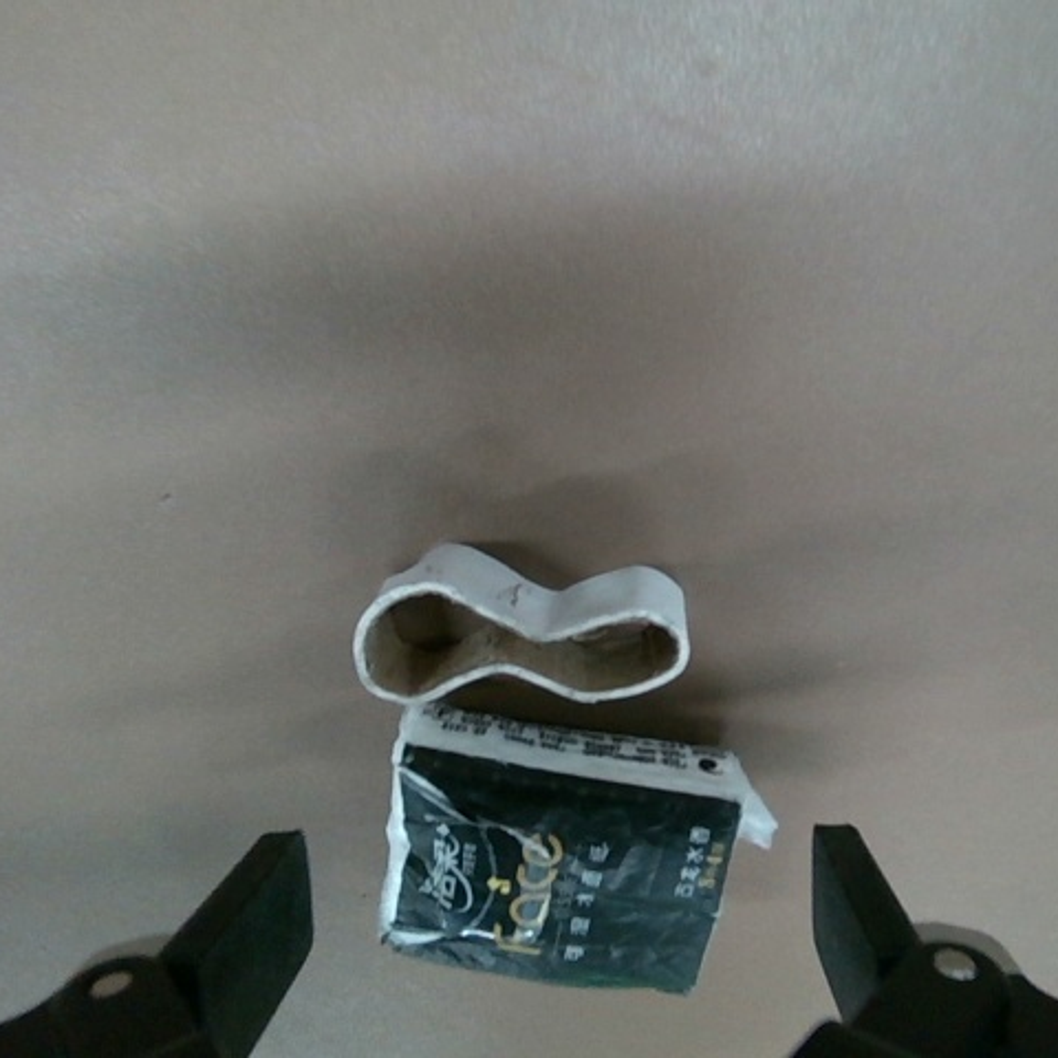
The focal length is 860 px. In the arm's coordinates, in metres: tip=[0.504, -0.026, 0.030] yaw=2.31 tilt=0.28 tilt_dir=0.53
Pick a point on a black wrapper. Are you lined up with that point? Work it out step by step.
Black wrapper: pixel (563, 856)
Spot straight below the gripper: (569, 789)
Error right in the image: about -0.002 m
Error up in the image: about -0.014 m
Image right, in the arm's axes = (cos(yaw), sin(yaw)) = (cos(2.31), sin(2.31)) = (-0.674, 0.739)
Image up, in the arm's axes = (-sin(yaw), cos(yaw)) = (-0.739, -0.674)
Move = error right * image right + error up * image up = -0.002 * (-0.674, 0.739) + (-0.014) * (-0.739, -0.674) = (0.012, 0.008) m
New position = tip + move = (0.504, -0.026) + (0.012, 0.008) = (0.516, -0.018) m
Length of the move = sqrt(0.012^2 + 0.008^2) = 0.014 m
Lined up (within 0.02 m)? 0.014 < 0.02, so yes
